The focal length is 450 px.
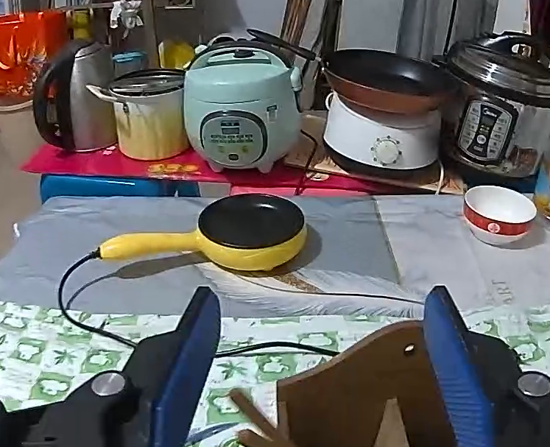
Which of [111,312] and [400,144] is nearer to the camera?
[111,312]

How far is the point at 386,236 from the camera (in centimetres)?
68.6

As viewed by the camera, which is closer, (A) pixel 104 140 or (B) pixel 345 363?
(B) pixel 345 363

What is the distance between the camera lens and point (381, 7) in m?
1.958

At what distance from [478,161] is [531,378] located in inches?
31.34

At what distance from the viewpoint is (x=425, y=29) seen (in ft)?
6.765

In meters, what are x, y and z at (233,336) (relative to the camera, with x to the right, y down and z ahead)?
(-0.047, 0.125, 0.491)

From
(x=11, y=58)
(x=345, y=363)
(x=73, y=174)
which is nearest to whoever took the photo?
(x=345, y=363)

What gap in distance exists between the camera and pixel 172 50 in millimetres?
1877

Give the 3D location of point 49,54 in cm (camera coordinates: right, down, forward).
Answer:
(-91.9, -64.3, 156.1)

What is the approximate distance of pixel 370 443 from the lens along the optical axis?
28.2cm

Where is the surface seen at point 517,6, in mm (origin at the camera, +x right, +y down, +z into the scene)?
(618, -552, 945)

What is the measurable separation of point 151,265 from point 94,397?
545 millimetres

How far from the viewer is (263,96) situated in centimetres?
73.6

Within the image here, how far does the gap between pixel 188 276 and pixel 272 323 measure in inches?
5.71

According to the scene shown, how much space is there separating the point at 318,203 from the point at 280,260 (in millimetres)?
203

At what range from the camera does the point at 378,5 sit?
1.953m

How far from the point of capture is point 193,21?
1.960 m

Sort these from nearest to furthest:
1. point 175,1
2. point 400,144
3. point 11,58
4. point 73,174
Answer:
point 400,144, point 73,174, point 11,58, point 175,1

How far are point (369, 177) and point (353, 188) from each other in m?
0.037

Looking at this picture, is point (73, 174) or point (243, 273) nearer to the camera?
point (243, 273)

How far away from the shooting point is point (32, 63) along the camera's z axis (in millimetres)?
1553

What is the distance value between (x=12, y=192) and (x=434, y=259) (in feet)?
5.153
